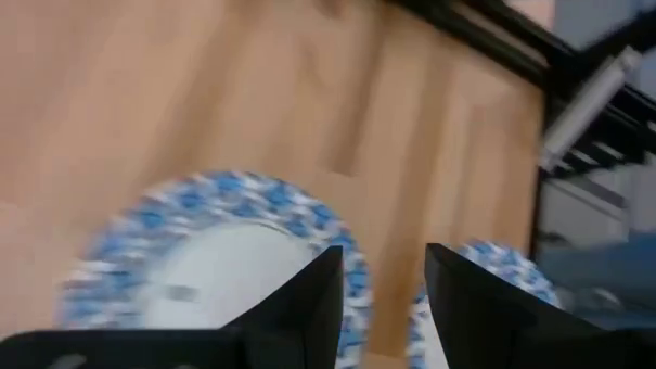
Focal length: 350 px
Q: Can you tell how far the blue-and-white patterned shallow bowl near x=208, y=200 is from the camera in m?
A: Around 0.242 m.
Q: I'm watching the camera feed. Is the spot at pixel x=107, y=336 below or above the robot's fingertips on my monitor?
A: The spot at pixel x=107, y=336 appears below the robot's fingertips in the frame.
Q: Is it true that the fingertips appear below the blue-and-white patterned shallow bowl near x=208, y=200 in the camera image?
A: Yes.
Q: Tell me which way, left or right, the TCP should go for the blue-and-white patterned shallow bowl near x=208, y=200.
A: For the blue-and-white patterned shallow bowl near x=208, y=200, it's left.
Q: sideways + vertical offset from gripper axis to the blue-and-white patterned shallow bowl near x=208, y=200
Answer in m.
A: The sideways and vertical offset from the gripper's axis to the blue-and-white patterned shallow bowl near x=208, y=200 is 0.108 m left and 0.028 m down.
